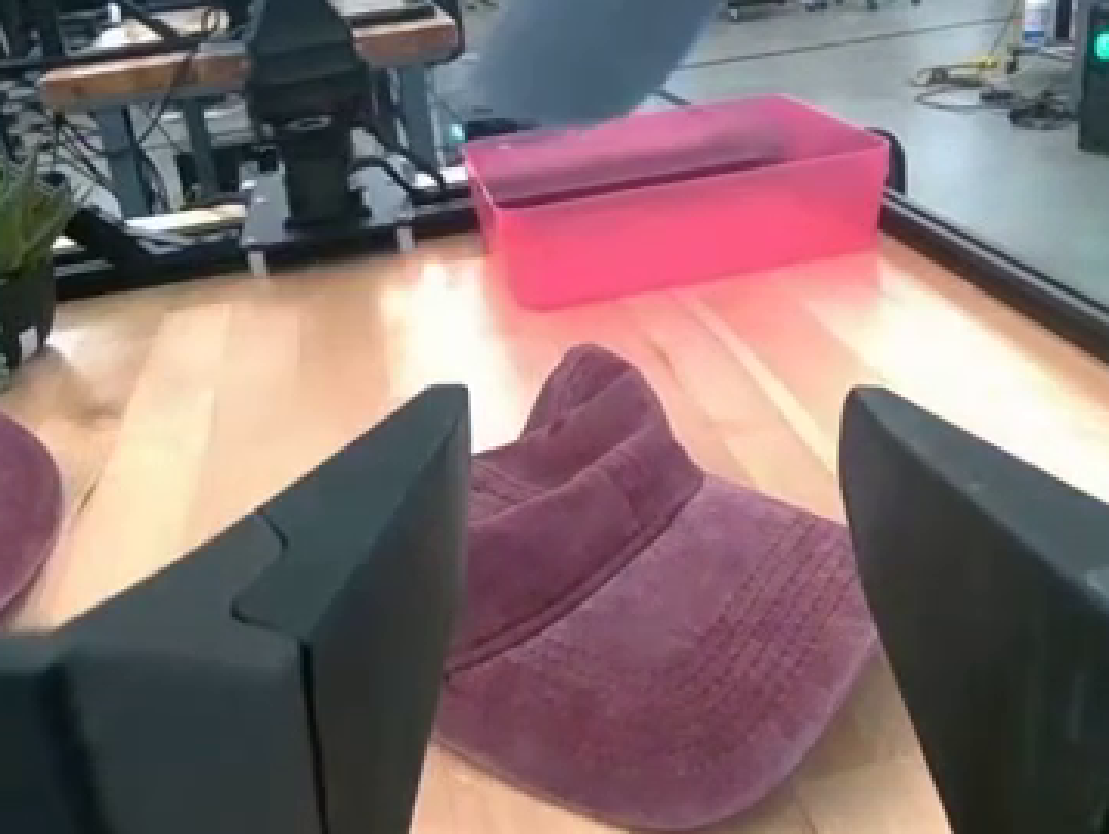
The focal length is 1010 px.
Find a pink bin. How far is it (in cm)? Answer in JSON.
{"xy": [686, 196], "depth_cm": 59.0}
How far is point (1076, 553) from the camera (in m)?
0.070
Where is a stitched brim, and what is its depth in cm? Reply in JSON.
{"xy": [652, 711], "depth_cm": 28.3}
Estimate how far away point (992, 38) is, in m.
4.076
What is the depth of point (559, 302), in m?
0.596
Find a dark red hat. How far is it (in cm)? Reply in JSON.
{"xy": [667, 637], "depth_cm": 29.4}
